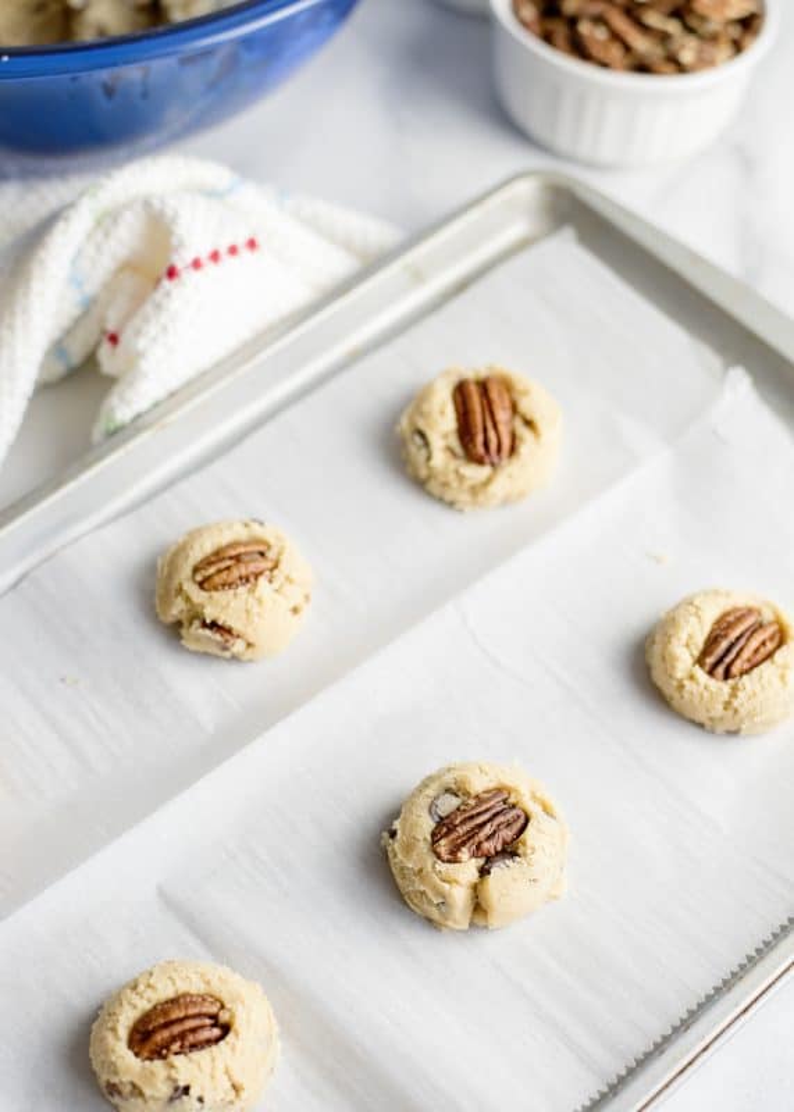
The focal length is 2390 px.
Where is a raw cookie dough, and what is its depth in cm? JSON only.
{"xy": [479, 847], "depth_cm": 69.7}
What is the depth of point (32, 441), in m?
0.810
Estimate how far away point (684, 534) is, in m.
0.782
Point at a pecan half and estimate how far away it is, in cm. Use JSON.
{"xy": [178, 1027], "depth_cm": 66.1}
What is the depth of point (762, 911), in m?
0.703
